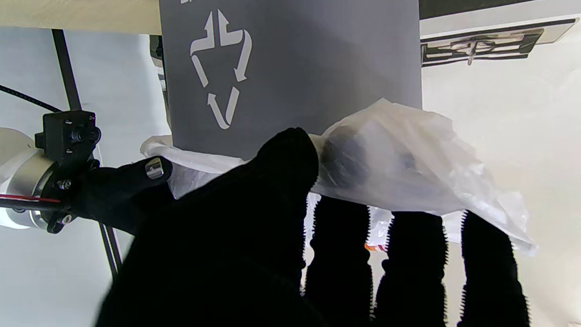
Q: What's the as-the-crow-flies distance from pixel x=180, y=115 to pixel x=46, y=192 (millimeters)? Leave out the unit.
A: 159
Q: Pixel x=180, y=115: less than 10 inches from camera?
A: yes
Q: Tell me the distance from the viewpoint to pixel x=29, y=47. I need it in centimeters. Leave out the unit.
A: 97.8
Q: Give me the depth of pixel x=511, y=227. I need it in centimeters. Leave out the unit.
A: 10.8
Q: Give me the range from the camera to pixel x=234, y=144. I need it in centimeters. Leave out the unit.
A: 19.4
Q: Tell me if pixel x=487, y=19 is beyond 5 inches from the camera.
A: yes
